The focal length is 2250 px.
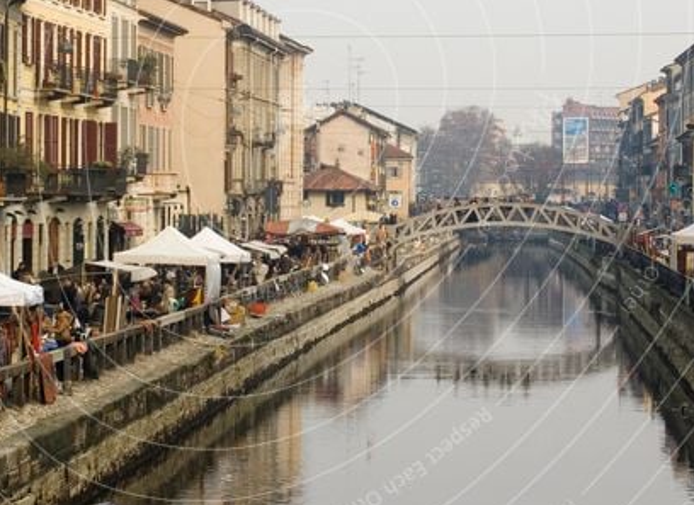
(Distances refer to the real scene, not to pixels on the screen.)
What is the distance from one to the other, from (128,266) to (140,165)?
69.7ft

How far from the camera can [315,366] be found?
218ft

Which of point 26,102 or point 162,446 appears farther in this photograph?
point 26,102

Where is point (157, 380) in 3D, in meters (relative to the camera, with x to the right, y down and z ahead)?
(-3.56, 2.39, 42.17)

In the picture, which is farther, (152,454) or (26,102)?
(26,102)

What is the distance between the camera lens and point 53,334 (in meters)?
38.5

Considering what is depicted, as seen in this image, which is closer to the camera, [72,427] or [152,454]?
[72,427]

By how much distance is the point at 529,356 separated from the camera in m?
76.3

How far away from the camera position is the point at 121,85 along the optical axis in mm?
72807

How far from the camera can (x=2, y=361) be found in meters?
34.9

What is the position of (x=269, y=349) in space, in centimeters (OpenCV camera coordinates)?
(-208, 260, 6042)

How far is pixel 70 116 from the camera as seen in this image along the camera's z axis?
67326 mm

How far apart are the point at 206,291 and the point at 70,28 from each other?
46.9 feet

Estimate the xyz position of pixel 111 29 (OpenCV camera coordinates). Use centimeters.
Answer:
(-779, -737, 7397)

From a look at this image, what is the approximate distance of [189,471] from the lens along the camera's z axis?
39.4m

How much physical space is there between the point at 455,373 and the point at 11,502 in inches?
1594

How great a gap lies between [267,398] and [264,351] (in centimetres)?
421

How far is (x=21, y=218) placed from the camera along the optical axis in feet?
199

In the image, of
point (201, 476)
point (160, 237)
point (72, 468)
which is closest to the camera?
point (72, 468)

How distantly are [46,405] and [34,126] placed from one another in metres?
29.6

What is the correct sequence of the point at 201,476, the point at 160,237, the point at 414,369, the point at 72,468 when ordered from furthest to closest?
1. the point at 414,369
2. the point at 160,237
3. the point at 201,476
4. the point at 72,468

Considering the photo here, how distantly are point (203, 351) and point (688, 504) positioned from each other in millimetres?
15250

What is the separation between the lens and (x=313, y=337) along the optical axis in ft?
235
